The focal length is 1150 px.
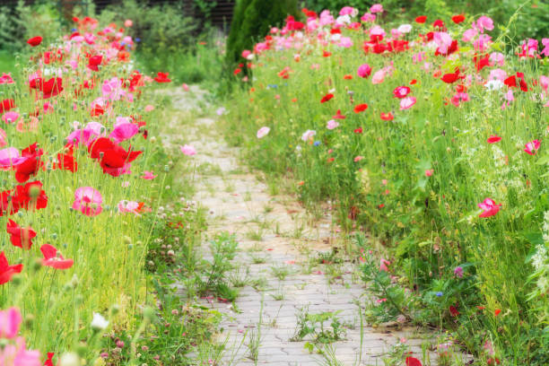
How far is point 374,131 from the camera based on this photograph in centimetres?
765

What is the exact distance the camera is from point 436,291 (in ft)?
17.4

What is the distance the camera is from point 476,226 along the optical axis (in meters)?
5.06

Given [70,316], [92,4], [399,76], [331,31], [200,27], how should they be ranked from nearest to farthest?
[70,316] → [399,76] → [331,31] → [92,4] → [200,27]

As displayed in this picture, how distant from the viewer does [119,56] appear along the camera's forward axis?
1012 cm

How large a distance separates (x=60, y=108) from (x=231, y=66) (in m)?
13.7

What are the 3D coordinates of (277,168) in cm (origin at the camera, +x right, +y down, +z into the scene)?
(3, -14, 1114)

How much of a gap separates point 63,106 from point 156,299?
1785 mm

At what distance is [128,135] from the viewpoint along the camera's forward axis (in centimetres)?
460

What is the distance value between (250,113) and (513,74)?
901cm

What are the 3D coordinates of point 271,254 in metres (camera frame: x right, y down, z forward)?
(-0.02, 0.47, 7.66)

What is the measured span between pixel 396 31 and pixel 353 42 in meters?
2.79

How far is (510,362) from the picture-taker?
4352mm

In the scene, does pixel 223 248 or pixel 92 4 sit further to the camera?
pixel 92 4

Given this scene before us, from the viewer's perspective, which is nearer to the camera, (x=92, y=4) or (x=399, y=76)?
(x=399, y=76)

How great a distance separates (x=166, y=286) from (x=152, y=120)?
12.1 feet

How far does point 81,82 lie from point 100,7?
1077 inches

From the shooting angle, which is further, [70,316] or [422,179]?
[422,179]

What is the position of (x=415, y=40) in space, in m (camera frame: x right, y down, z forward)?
(1.14, -1.15, 9.29)

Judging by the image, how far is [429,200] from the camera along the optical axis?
6.13 metres

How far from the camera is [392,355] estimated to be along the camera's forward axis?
4.91 m

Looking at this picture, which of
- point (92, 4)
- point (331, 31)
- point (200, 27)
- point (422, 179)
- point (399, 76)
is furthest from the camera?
point (200, 27)

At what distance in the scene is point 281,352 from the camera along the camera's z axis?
5141 millimetres
